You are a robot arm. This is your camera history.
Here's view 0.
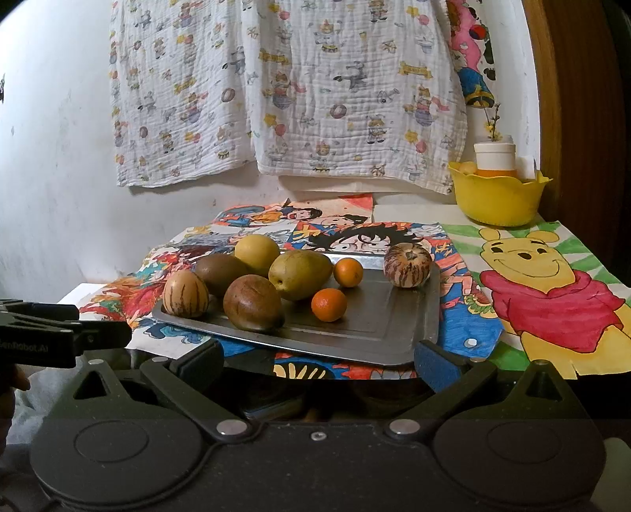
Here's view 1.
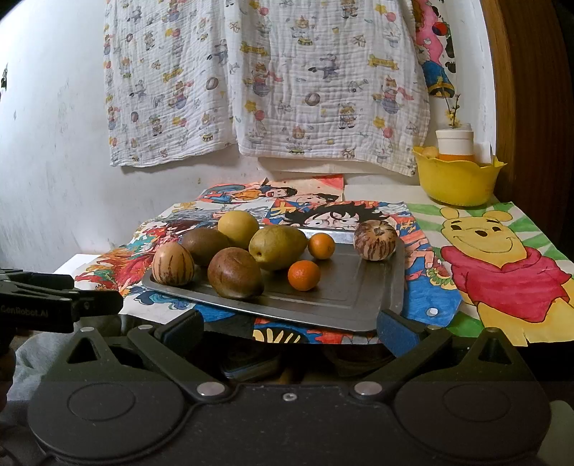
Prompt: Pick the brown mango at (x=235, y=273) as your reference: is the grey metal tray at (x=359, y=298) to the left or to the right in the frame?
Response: right

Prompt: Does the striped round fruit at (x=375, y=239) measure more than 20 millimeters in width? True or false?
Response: True.

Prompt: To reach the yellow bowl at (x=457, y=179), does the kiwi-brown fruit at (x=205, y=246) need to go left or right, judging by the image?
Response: right

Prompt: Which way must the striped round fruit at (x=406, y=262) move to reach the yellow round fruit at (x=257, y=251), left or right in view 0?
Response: left

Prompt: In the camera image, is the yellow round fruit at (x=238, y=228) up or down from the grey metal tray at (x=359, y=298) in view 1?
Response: up

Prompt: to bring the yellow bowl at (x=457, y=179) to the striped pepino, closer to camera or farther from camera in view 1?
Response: closer

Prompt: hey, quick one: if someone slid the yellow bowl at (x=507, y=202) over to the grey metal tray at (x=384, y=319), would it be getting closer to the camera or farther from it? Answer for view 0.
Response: closer

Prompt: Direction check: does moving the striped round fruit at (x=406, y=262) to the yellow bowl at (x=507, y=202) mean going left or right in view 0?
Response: right

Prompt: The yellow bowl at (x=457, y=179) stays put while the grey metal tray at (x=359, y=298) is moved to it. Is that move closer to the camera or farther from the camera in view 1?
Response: farther

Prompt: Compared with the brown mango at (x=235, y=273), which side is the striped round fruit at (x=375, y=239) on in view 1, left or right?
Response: right

